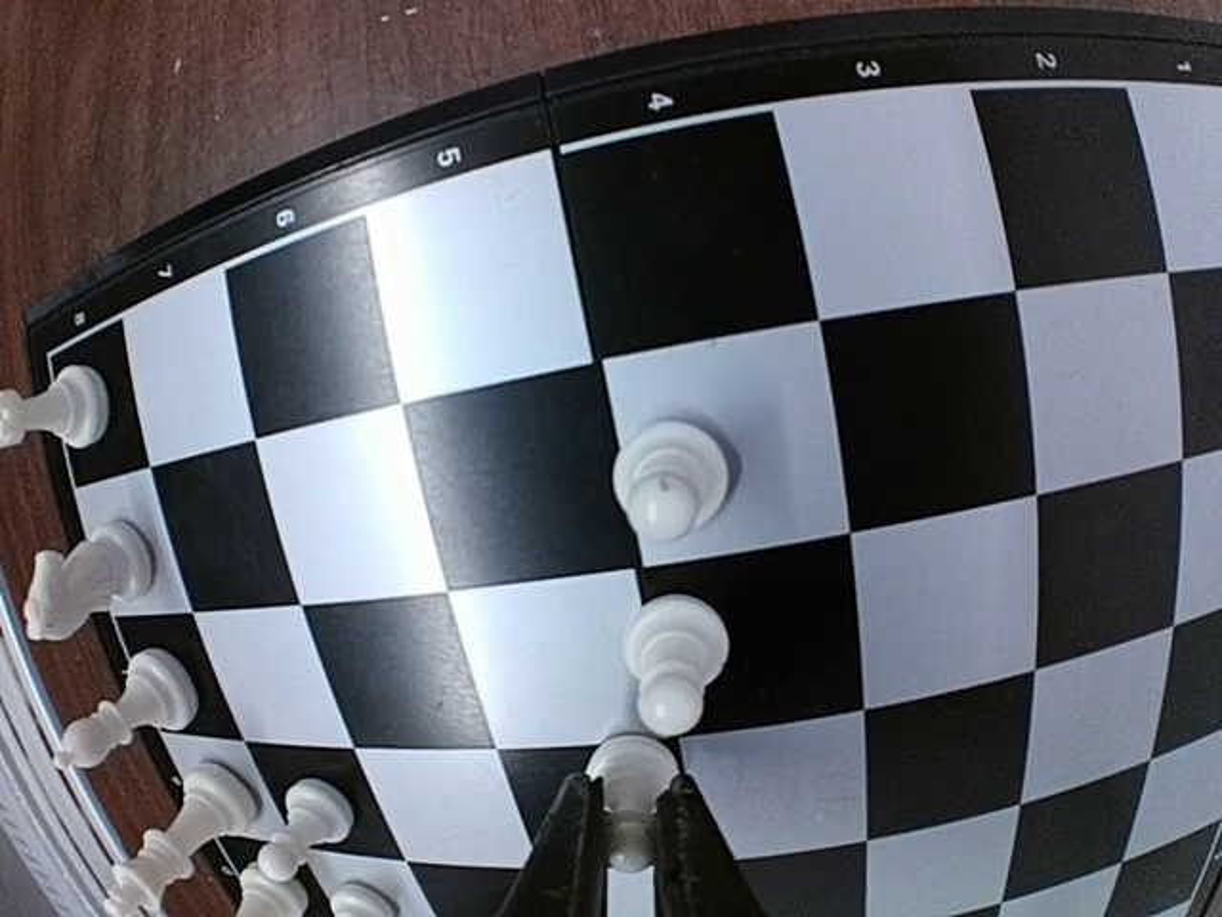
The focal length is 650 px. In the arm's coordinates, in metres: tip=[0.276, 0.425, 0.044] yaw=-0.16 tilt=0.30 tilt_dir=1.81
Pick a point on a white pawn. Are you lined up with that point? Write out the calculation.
White pawn: at (676, 640)
Where the gripper would land: (631, 800)
Offset right in the image ≈ 0.007 m
Offset up in the image ≈ 0.028 m
Image right, in the arm's axes = (cos(yaw), sin(yaw)) = (cos(-0.16), sin(-0.16)) = (0.987, -0.159)
Image up, in the arm's axes = (-sin(yaw), cos(yaw)) = (0.159, 0.987)
Move = offset right × image right + offset up × image up = 0.007 × (0.987, -0.159) + 0.028 × (0.159, 0.987) = (0.011, 0.027) m
Target = tip + move = (0.276, 0.425) + (0.011, 0.027) = (0.287, 0.452) m
Distance to move = √(0.011² + 0.027²) = 0.029 m
Lined up (within 0.02 m)? 0.029 ≥ 0.02, so no
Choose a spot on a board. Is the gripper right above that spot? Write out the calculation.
Board: at (905, 253)
Where the gripper would land: (631, 800)
Offset right in the image ≈ 0.039 m
Offset up in the image ≈ 0.082 m
Image right, in the arm's axes = (cos(yaw), sin(yaw)) = (cos(-0.16), sin(-0.16)) = (0.987, -0.159)
Image up, in the arm's axes = (-sin(yaw), cos(yaw)) = (0.159, 0.987)
Move = offset right × image right + offset up × image up = 0.039 × (0.987, -0.159) + 0.082 × (0.159, 0.987) = (0.052, 0.075) m
Target = tip + move = (0.276, 0.425) + (0.052, 0.075) = (0.328, 0.500) m
Distance to move = √(0.052² + 0.075²) = 0.091 m
Lined up (within 0.02 m)? 0.091 ≥ 0.02, so no
